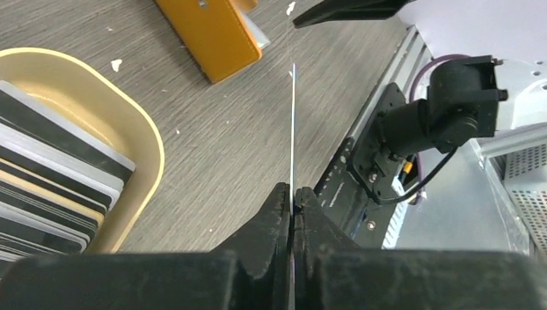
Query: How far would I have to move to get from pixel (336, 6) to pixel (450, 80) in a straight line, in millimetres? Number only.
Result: 191
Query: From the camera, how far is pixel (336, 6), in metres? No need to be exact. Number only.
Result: 0.26
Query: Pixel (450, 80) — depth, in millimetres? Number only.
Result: 389
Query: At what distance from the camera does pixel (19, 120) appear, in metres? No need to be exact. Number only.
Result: 0.21
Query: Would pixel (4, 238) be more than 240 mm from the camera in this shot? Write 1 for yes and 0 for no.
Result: 0
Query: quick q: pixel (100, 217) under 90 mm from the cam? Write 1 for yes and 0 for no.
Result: 0
